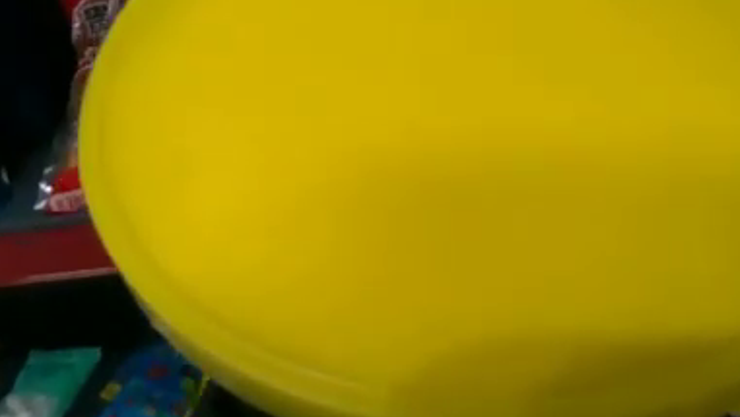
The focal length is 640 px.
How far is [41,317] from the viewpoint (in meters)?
1.041

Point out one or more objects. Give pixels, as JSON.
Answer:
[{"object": "yellow-lidded chip can", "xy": [486, 171]}]

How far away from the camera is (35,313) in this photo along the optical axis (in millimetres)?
1037

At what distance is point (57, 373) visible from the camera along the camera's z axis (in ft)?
3.253

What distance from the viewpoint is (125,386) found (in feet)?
2.999

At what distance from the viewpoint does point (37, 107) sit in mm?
713
